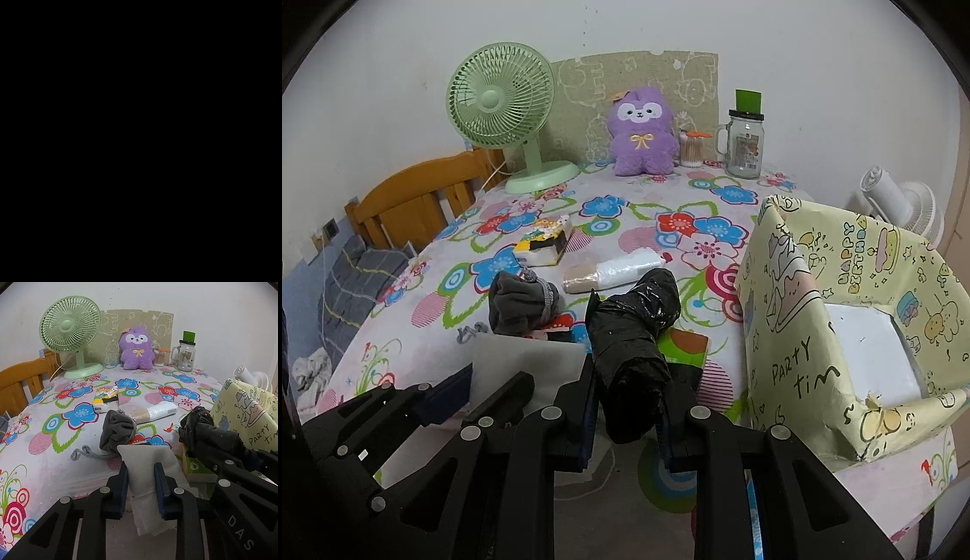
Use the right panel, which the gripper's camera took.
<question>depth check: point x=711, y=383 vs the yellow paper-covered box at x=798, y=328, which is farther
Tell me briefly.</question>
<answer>I'd go with point x=711, y=383.</answer>
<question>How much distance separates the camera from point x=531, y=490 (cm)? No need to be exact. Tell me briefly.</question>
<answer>Approximately 5 centimeters.</answer>
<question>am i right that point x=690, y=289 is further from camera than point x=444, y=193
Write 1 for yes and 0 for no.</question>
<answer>0</answer>
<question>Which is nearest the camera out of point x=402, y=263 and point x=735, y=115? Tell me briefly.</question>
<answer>The closer one is point x=735, y=115.</answer>
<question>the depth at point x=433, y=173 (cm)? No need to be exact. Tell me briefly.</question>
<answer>59 centimeters from the camera.</answer>
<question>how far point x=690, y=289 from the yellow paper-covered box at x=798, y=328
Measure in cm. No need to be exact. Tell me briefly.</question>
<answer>That's roughly 15 centimeters.</answer>
